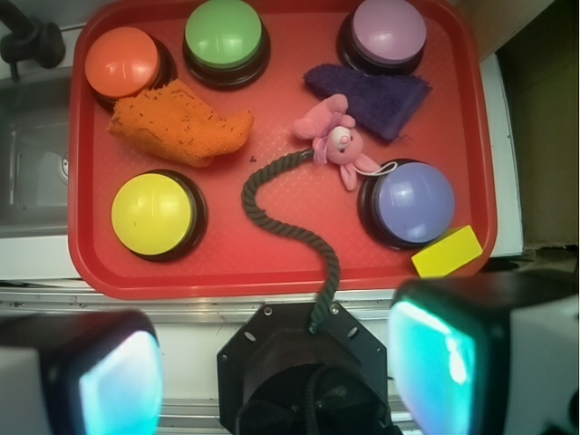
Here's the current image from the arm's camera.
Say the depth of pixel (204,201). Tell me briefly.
Looks like 10.8 inches.
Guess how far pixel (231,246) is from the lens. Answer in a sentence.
I'd say 11.0 inches.
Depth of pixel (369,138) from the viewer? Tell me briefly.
11.2 inches or so.
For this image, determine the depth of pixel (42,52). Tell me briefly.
Around 10.7 inches.
